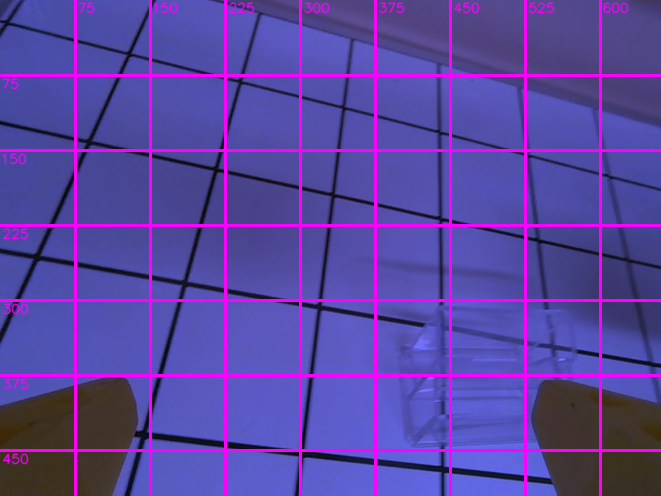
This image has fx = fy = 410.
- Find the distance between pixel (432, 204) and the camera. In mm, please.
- The picture puts pixel (432, 204) at a depth of 372 millimeters.
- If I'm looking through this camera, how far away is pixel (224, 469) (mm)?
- From the look of it, pixel (224, 469) is 253 millimeters from the camera.
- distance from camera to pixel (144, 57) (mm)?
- Seen from the camera, pixel (144, 57) lies at a depth of 367 millimeters.
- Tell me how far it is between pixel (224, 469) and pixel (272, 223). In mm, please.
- In the real scene, pixel (224, 469) and pixel (272, 223) are separated by 176 millimeters, point to point.
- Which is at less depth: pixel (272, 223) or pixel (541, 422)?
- Between pixel (272, 223) and pixel (541, 422), the one more in the foreground is pixel (541, 422).
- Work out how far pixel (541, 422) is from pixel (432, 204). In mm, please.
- Pixel (541, 422) and pixel (432, 204) sit about 297 millimeters from each other.
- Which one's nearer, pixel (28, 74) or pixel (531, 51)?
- Between pixel (28, 74) and pixel (531, 51), the one more in the foreground is pixel (28, 74).
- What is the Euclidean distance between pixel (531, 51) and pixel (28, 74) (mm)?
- Pixel (28, 74) lies at a distance from pixel (531, 51) of about 501 millimeters.
